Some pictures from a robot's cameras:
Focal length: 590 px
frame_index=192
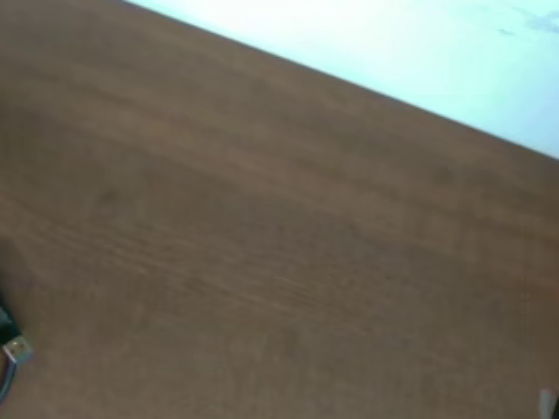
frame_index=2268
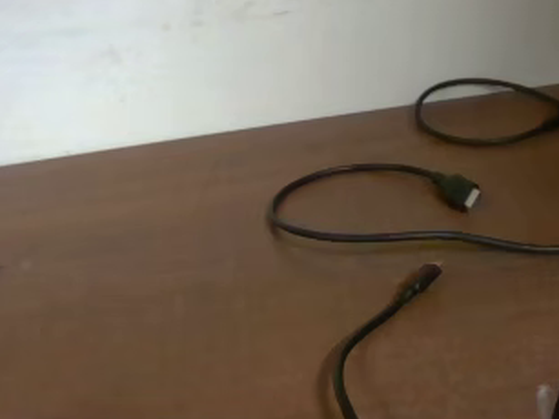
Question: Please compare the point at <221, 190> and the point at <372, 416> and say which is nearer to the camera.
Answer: the point at <372, 416>

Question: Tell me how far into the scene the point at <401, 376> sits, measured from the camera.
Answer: around 31.9 cm

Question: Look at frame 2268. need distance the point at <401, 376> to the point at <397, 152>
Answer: around 27.0 cm

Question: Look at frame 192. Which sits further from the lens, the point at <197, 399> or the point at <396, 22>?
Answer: the point at <396, 22>

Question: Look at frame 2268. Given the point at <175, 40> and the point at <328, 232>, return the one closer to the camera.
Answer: the point at <328, 232>

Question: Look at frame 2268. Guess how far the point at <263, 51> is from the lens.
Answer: around 59.1 cm

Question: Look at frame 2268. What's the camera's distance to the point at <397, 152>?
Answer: around 54.4 cm

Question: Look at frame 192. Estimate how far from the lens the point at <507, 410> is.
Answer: around 45.6 cm

